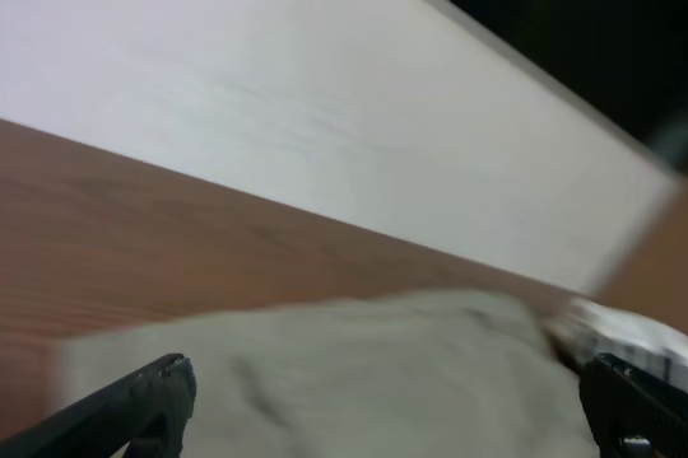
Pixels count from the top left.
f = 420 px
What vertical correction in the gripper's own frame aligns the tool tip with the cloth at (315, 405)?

Down 181 millimetres.

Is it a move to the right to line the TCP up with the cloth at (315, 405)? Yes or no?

No.

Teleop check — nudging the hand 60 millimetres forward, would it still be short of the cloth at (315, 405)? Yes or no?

Yes.

